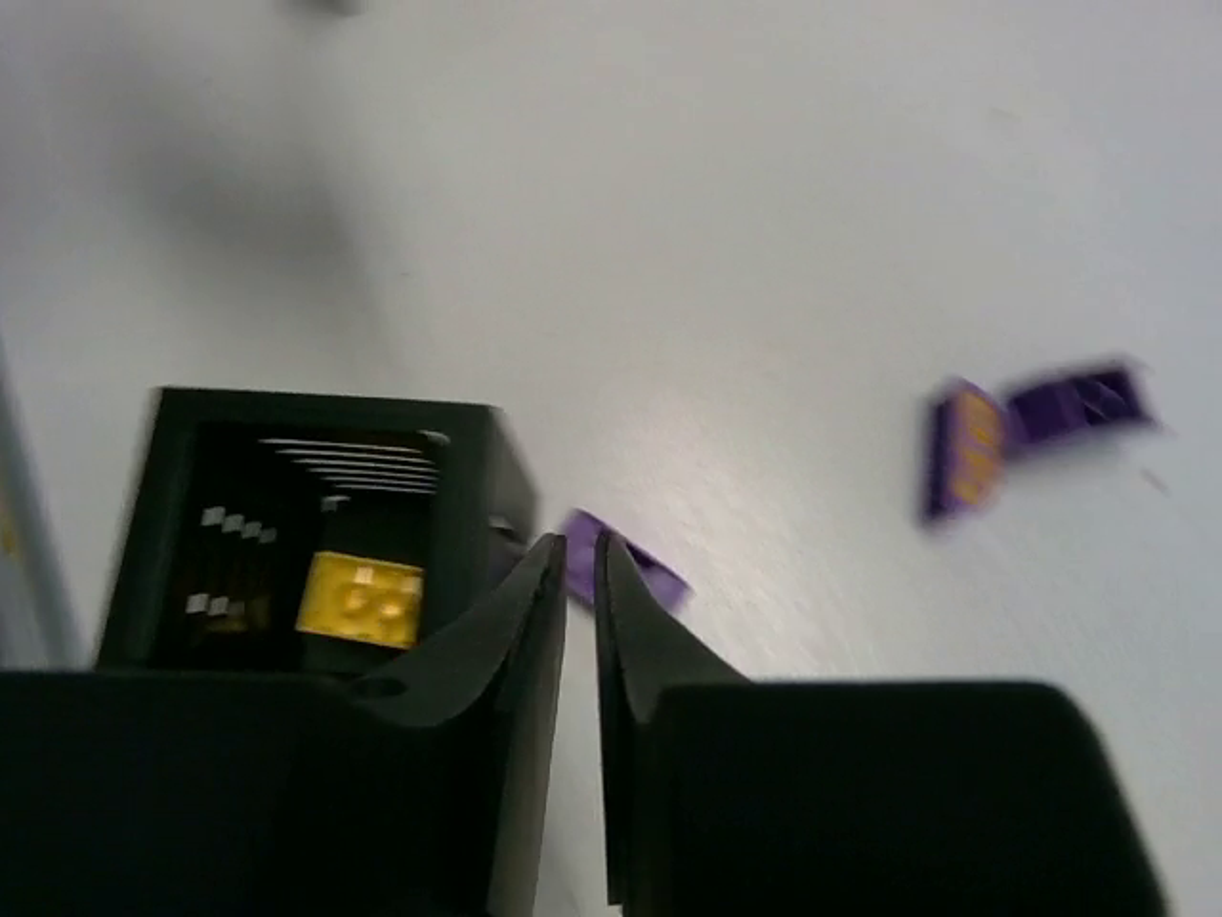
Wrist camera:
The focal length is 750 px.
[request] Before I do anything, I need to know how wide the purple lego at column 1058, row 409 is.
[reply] 2.6 cm
